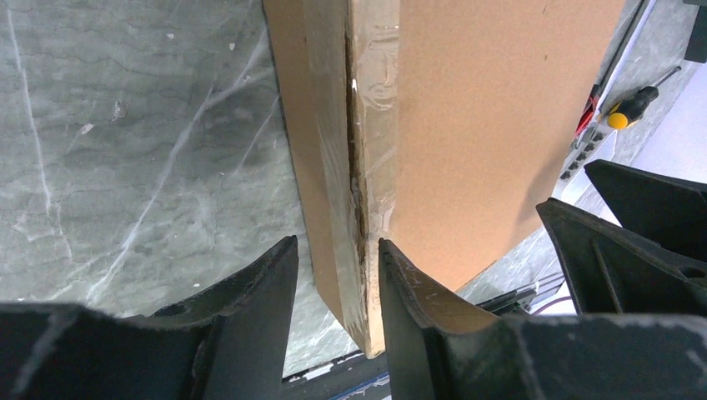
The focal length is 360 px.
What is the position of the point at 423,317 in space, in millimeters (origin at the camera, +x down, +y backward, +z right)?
(23, -71, 14)

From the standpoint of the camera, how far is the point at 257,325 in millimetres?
85

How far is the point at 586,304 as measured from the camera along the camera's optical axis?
220 mm

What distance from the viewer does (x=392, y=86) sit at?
0.124 m

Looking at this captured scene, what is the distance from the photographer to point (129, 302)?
0.584 ft

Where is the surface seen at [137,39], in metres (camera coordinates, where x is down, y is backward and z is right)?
(-0.058, -0.126, -0.076)

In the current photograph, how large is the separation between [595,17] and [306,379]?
1.100ft

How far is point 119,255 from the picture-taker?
0.532 ft

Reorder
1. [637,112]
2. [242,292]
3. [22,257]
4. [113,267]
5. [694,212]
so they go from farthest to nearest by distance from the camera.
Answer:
[637,112]
[694,212]
[113,267]
[22,257]
[242,292]

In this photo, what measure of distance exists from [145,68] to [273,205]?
0.302ft

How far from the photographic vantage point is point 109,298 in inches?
6.71

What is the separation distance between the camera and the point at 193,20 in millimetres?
133

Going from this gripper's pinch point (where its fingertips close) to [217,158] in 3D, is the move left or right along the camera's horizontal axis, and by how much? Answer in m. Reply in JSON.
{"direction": "left", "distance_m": 0.057}

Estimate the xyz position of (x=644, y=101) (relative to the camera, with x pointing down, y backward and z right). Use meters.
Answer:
(-0.124, -0.435, 0.358)

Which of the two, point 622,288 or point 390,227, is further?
point 622,288

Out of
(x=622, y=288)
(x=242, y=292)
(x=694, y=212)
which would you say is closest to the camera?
(x=242, y=292)

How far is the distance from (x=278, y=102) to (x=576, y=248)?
0.194 metres

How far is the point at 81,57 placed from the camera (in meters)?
0.120

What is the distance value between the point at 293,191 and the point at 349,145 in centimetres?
8.2

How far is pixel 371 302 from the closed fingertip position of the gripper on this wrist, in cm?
4.9

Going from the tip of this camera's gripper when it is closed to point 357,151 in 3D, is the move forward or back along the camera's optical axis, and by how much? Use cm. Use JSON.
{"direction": "back", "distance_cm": 2.0}

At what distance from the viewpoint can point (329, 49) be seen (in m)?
0.119

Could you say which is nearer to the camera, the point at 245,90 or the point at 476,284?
the point at 245,90

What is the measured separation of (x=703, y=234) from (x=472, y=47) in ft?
0.735

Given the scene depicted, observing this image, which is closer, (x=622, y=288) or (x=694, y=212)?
(x=622, y=288)

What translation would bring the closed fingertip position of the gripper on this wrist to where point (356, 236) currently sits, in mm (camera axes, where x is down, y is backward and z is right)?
(-3, -6, 8)

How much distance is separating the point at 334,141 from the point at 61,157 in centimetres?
10.0
